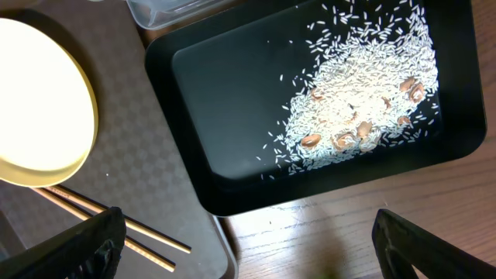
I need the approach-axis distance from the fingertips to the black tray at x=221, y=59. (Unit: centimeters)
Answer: The black tray at x=221, y=59 is 19.8 cm ahead.
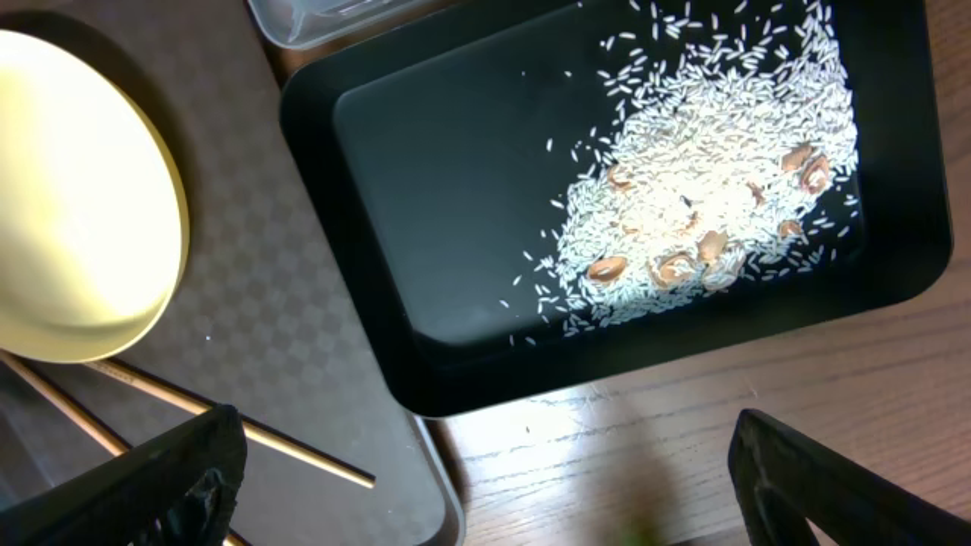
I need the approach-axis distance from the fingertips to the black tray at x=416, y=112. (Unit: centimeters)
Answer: The black tray at x=416, y=112 is 19.8 cm ahead.
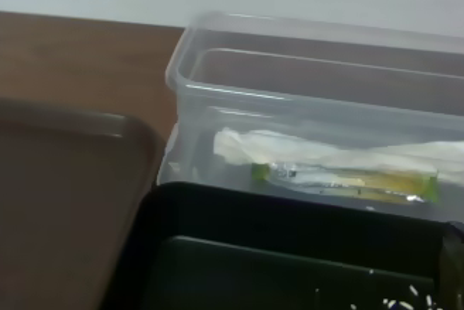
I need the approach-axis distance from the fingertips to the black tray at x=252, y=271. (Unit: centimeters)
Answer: The black tray at x=252, y=271 is 14.6 cm ahead.
